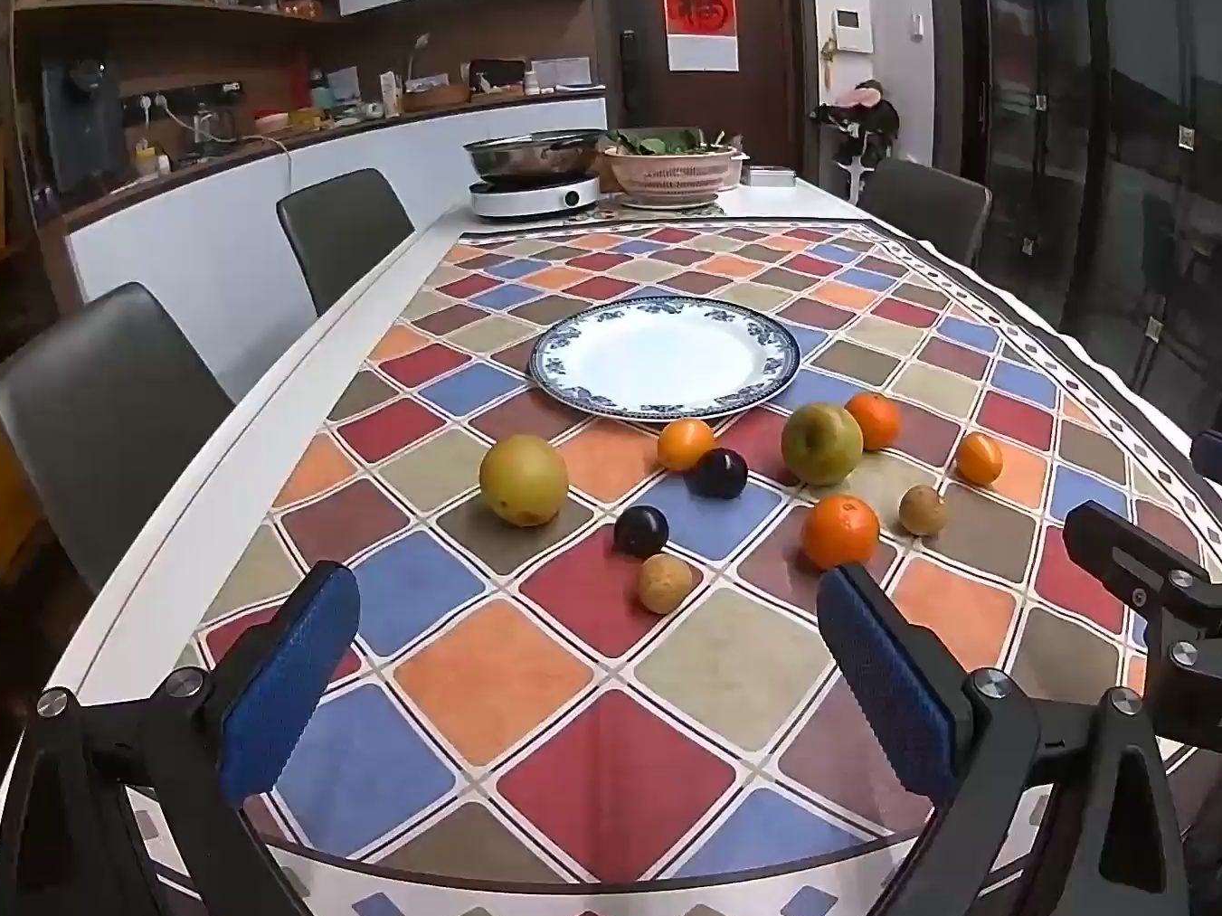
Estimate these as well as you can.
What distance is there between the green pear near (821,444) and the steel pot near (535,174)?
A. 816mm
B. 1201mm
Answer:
A.
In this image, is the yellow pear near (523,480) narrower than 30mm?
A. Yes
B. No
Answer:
B.
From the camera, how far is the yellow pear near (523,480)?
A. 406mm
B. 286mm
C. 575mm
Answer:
B.
